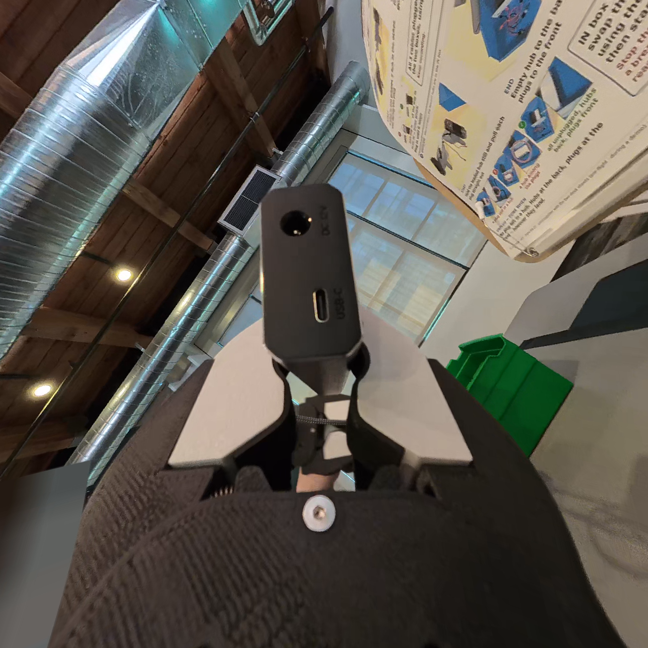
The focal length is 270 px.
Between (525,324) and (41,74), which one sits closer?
(525,324)

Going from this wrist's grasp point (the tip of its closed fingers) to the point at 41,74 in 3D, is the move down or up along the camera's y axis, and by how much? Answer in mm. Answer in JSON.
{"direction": "up", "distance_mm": 1437}

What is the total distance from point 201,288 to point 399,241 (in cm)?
222.7

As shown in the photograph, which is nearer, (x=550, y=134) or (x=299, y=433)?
(x=550, y=134)

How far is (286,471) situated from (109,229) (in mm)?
2949

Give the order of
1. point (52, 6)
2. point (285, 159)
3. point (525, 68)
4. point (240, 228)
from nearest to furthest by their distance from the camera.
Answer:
1. point (525, 68)
2. point (52, 6)
3. point (240, 228)
4. point (285, 159)

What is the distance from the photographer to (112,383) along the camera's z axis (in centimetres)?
308.8

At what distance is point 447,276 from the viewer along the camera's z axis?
297.6cm

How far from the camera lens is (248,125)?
2.369 metres

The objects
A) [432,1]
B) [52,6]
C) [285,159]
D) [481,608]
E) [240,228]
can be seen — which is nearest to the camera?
[481,608]

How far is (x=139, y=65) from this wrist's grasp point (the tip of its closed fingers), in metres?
2.025

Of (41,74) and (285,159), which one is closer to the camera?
(41,74)

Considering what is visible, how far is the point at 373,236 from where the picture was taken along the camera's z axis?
3.255 metres

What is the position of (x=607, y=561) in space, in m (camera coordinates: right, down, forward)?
(0.209, 0.175, 0.200)

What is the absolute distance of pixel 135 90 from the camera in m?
1.413

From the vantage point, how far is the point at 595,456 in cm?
25.9

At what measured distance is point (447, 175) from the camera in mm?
352

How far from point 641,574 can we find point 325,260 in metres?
0.295

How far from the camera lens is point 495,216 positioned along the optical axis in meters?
0.325

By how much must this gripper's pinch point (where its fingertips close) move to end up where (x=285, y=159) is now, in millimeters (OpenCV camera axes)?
(-384, -1634, 2566)

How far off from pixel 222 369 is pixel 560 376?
1.388 ft

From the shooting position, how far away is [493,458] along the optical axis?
0.064 meters

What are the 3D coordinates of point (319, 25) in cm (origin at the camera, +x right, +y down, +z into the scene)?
(-4.0, -264.5, 241.1)

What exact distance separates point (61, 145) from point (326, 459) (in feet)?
6.220

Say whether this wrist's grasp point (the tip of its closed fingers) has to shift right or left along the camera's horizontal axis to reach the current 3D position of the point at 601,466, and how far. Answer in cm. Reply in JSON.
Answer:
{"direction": "right", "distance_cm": 25.4}

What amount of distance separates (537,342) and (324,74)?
153.66 inches

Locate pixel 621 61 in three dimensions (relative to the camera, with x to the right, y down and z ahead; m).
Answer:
(0.173, -0.153, 0.158)
